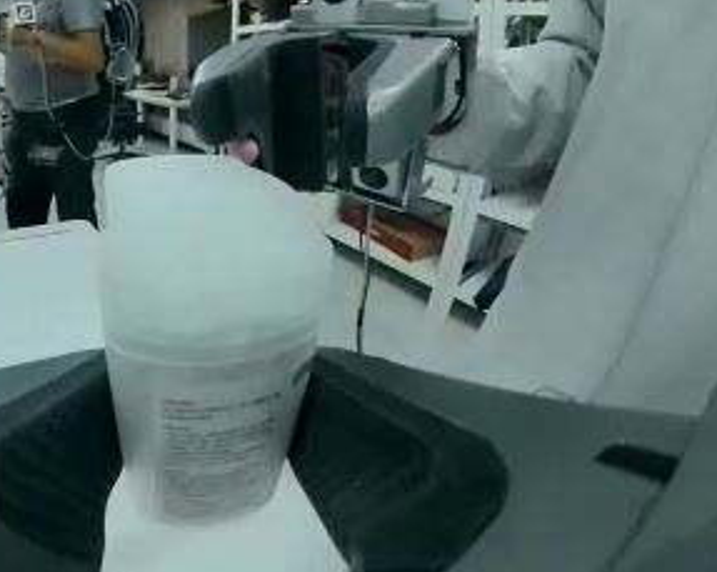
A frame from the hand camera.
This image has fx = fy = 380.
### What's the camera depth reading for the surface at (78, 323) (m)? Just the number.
0.41

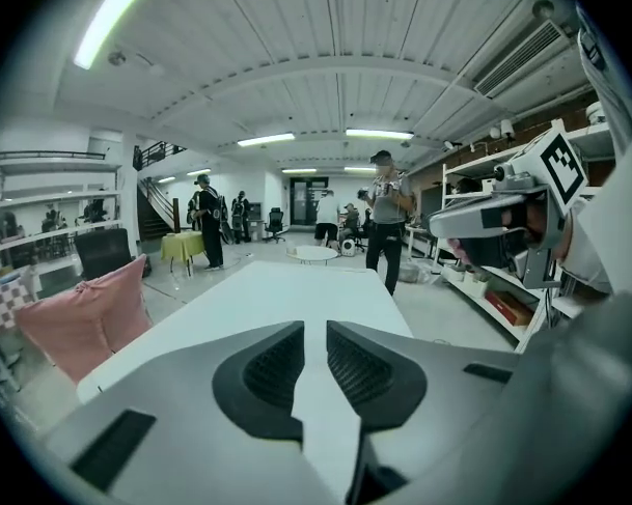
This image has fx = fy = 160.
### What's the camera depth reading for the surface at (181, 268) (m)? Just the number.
2.61

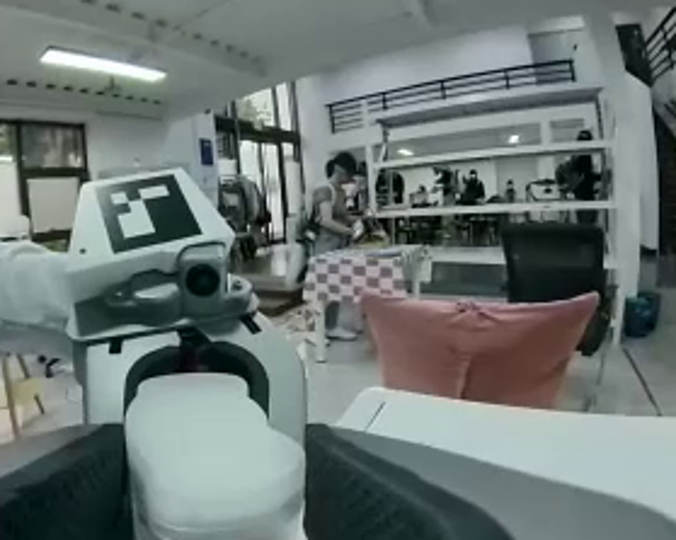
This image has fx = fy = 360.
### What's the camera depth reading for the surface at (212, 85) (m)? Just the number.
4.54

